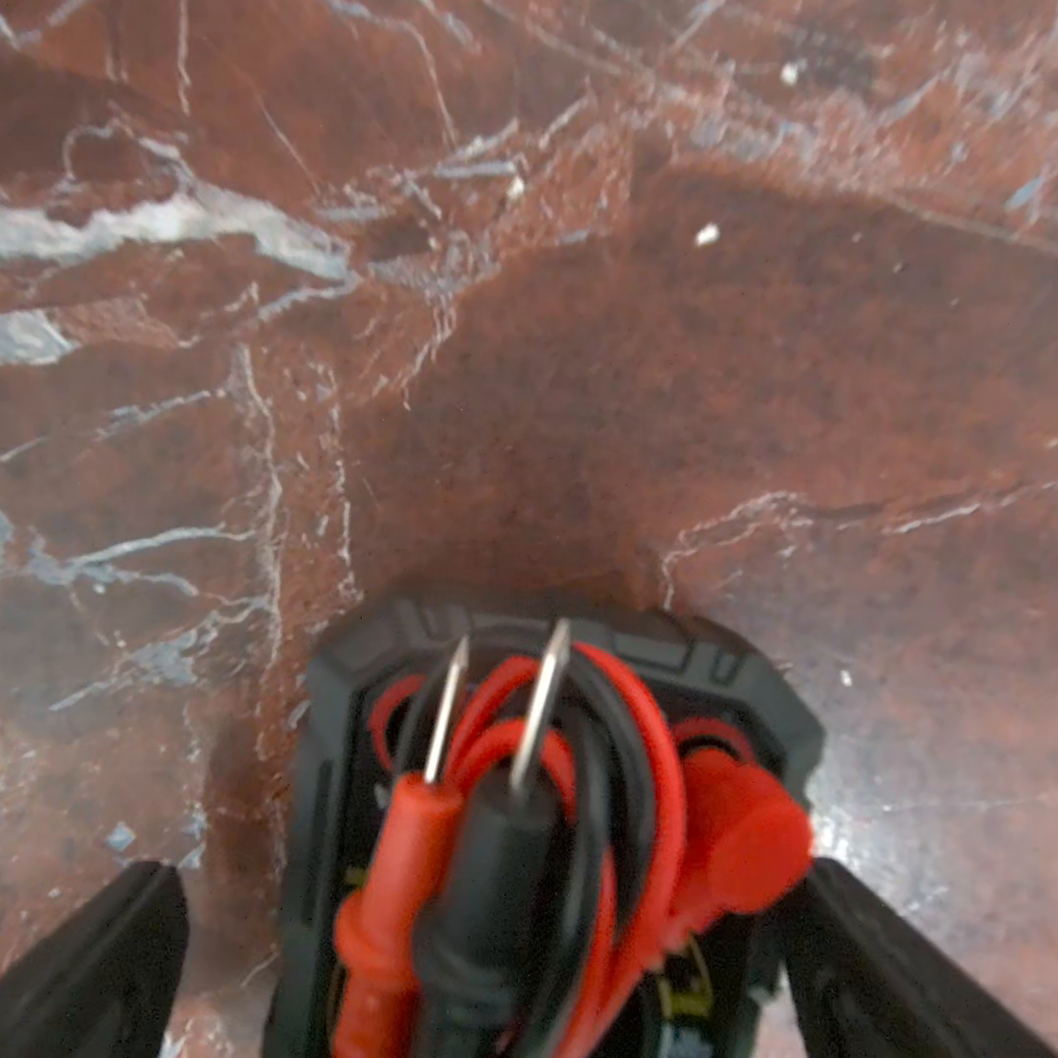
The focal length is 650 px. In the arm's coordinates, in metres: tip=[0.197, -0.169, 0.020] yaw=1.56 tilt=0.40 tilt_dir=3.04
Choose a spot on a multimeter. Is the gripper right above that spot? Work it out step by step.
Multimeter: at (521, 834)
Going straight down, the gripper lands at: (476, 840)
Error right in the picture ≈ 0.002 m
Error up in the picture ≈ 0.029 m
Picture right, in the arm's axes = (cos(yaw), sin(yaw)) = (cos(1.56), sin(1.56)) = (0.011, 1.000)
Picture up, in the arm's axes = (-sin(yaw), cos(yaw)) = (-1.000, 0.011)
Move = error right × picture right + error up × picture up = 0.002 × (0.011, 1.000) + 0.029 × (-1.000, 0.011) = (-0.029, 0.002) m
New position = tip + move = (0.197, -0.169) + (-0.029, 0.002) = (0.168, -0.167) m
Distance to move = √((-0.029)² + 0.002²) = 0.029 m
Lined up (within 0.02 m)? 0.029 ≥ 0.02, so no
